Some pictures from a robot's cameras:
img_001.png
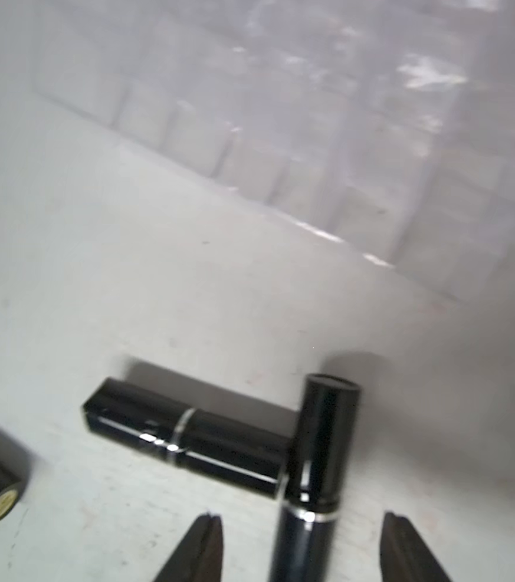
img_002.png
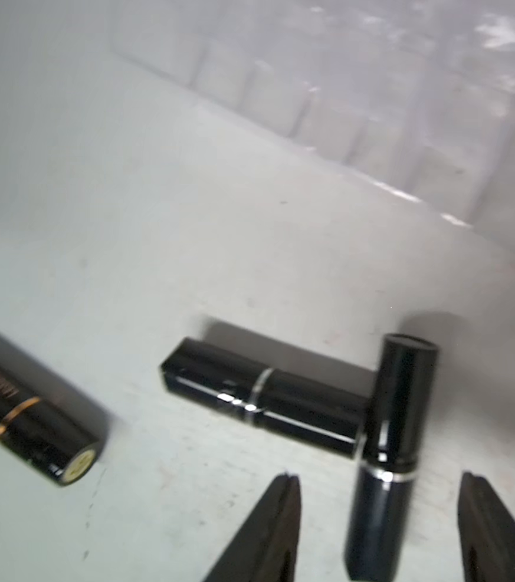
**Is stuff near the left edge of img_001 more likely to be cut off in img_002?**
no

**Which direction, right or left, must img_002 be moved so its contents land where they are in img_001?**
left

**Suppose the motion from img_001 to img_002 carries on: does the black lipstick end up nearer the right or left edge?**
right

